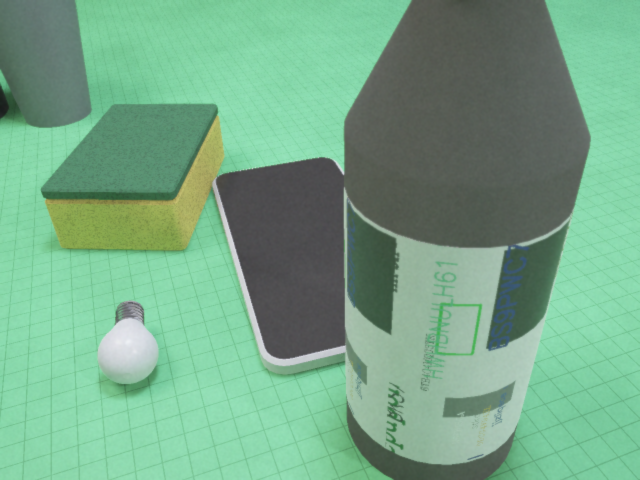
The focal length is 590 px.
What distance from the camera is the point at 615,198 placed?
333 mm

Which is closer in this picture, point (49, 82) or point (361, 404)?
point (361, 404)

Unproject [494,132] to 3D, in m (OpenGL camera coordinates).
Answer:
(0.037, 0.023, -0.125)

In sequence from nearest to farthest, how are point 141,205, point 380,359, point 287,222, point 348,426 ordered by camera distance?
point 380,359
point 348,426
point 141,205
point 287,222

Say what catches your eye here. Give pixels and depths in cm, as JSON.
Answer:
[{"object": "bulb", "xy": [128, 346], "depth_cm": 22.4}]

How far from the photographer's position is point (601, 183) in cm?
34.6

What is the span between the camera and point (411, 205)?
0.135 meters

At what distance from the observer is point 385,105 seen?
135 millimetres

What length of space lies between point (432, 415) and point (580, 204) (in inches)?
8.06

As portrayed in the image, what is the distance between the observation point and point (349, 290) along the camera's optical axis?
17.3 cm

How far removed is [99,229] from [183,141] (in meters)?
0.066

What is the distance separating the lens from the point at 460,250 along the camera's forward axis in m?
0.137

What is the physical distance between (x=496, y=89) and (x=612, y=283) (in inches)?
7.41

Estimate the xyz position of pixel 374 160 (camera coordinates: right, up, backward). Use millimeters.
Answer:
(13, 18, -136)

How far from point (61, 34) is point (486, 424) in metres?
0.371

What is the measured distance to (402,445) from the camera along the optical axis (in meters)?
0.186

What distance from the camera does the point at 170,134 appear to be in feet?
1.090

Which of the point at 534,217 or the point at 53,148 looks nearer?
the point at 534,217
